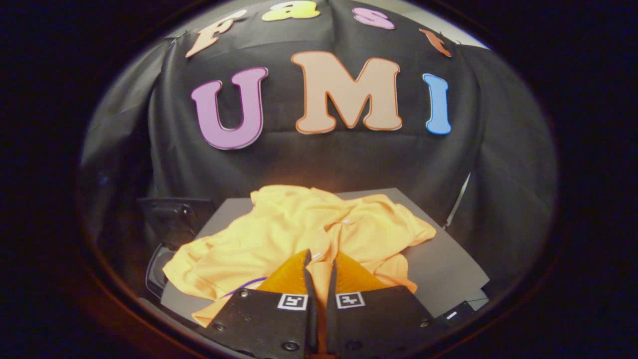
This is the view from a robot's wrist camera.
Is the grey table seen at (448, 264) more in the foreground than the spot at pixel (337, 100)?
yes
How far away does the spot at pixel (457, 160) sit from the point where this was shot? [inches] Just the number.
21.3
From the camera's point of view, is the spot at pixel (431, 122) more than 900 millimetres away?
no
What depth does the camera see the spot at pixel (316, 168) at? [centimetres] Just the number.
50.6
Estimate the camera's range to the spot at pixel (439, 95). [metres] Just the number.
0.392
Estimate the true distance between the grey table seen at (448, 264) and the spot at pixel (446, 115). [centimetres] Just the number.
60.0
